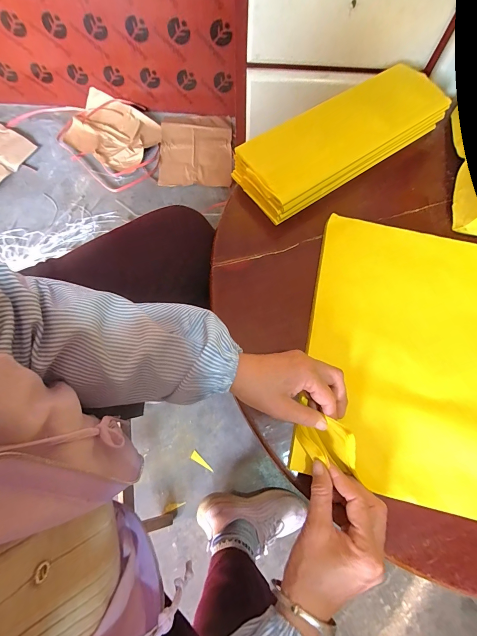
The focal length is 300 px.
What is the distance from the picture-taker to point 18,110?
1268mm

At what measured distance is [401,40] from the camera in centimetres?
51.9

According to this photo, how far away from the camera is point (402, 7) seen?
477 mm

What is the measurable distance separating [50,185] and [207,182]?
59.4 cm

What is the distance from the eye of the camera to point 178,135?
1.16 m

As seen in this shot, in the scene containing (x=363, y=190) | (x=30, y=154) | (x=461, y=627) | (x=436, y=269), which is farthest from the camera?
(x=30, y=154)

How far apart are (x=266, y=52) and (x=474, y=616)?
131.6 centimetres

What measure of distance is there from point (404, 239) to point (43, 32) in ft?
4.49

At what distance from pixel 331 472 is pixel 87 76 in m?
1.51

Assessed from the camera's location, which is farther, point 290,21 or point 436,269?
point 290,21

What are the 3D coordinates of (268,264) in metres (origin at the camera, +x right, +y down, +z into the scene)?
(0.043, -0.079, 0.436)

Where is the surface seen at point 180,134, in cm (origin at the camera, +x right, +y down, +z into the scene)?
(-22.3, -71.5, 116.3)

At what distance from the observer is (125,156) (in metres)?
1.15

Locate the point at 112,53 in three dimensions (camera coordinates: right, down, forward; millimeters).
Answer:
(-439, -927, 1046)

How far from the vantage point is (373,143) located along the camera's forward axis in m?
0.46

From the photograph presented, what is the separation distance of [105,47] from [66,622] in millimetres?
1458

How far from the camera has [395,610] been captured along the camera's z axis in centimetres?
71.1

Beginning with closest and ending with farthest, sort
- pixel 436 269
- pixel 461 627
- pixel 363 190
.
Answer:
pixel 436 269 → pixel 363 190 → pixel 461 627

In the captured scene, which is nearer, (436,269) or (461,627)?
(436,269)

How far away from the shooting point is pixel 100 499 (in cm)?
21.8

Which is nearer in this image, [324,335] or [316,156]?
[324,335]

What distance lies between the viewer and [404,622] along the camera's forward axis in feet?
2.30

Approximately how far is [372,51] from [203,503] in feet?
3.24
